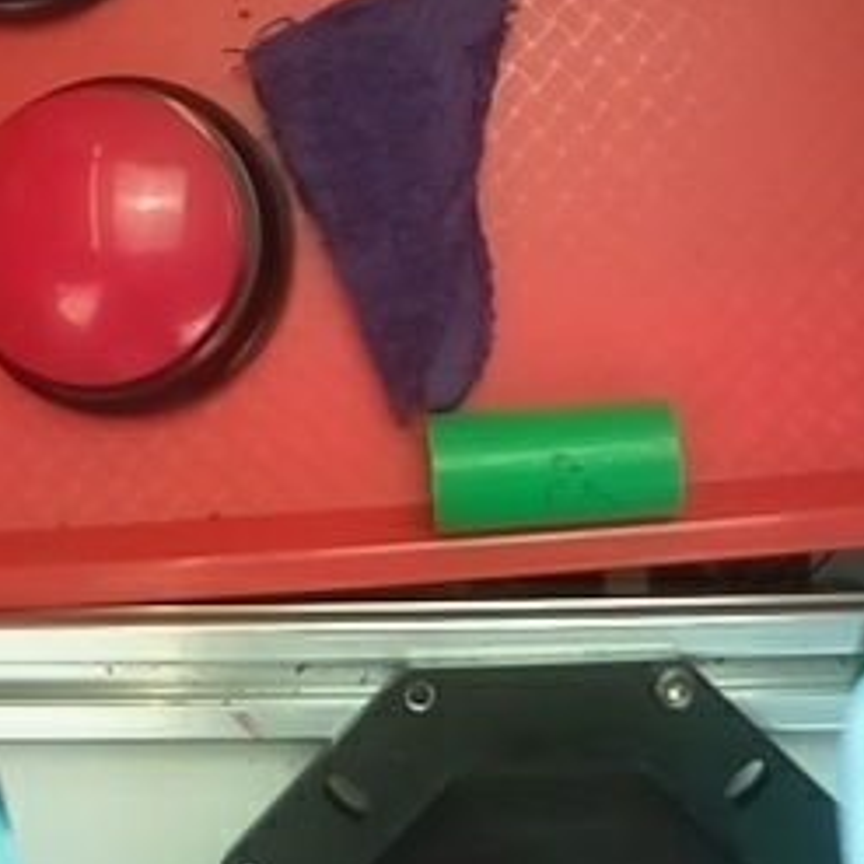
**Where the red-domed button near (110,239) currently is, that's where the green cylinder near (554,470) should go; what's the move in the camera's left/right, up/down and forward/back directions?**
10.6cm left, 5.6cm up, 1.1cm back.

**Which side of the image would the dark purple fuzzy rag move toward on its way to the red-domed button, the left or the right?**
Left.

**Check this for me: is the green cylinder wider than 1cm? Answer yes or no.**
Yes.

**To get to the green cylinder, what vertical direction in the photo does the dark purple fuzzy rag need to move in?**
Down.

